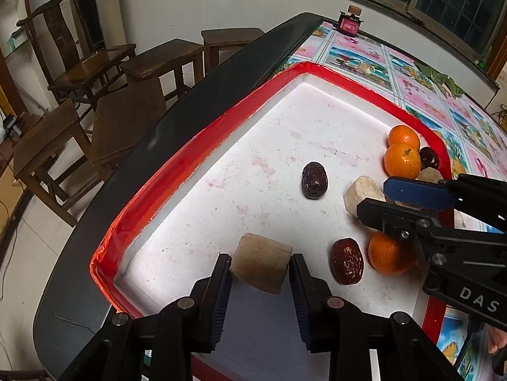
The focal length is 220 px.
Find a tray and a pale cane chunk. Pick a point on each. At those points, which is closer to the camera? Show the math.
Tray: pixel (206, 135), depth: about 14.7 cm
Pale cane chunk: pixel (262, 268), depth: about 10.7 cm
Comparison: 10.7 < 14.7
Closer: pale cane chunk
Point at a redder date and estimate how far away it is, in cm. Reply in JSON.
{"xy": [347, 261], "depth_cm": 12.4}
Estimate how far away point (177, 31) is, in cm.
119.5
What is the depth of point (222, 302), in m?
0.089
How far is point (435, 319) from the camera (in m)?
0.103
